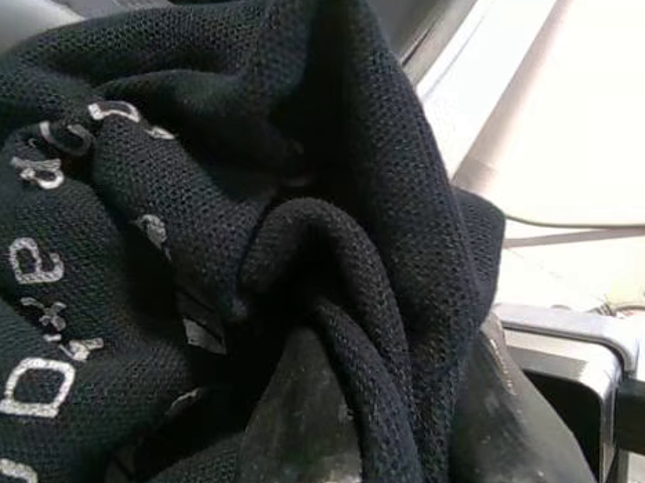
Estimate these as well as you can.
- I need to know which of the surface at column 514, row 380 and the surface at column 97, row 24 is farther from the camera.
A: the surface at column 514, row 380 B: the surface at column 97, row 24
- B
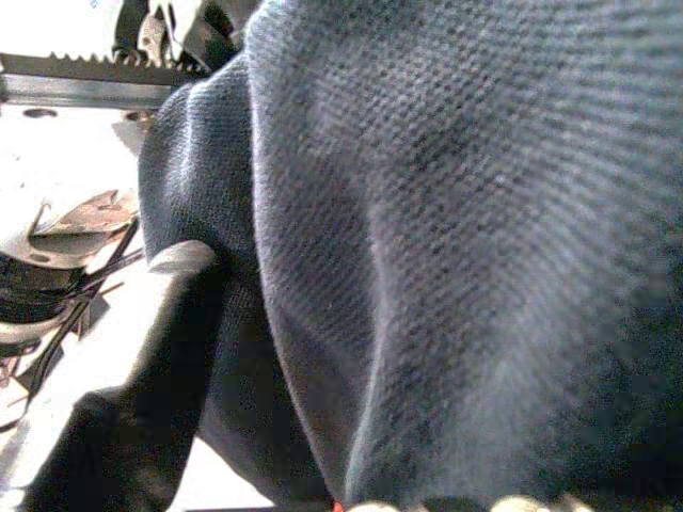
- I need to know which of the surface at column 234, row 190 and the surface at column 93, row 269 is farther from the camera.
A: the surface at column 93, row 269 B: the surface at column 234, row 190
- A
